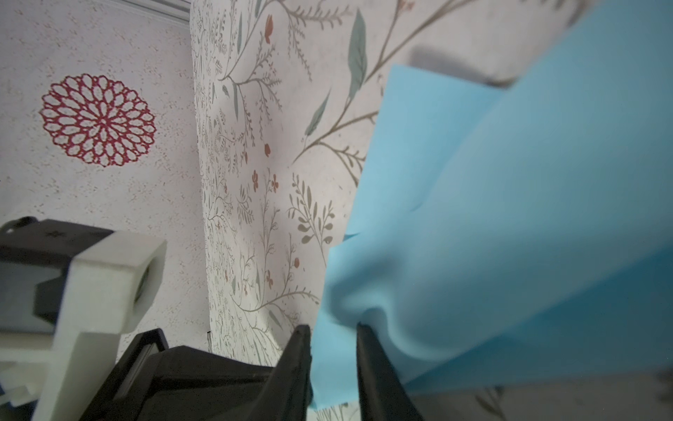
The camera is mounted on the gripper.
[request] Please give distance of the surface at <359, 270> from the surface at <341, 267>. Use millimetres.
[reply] Approx. 10 mm
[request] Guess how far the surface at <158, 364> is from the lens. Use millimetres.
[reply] Approx. 127 mm
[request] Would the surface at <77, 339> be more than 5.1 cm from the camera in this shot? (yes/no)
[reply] Yes
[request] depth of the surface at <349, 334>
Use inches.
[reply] Approx. 4.0 in
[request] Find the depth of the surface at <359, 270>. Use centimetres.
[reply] Approx. 9.0 cm
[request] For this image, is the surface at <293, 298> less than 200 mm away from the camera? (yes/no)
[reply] Yes
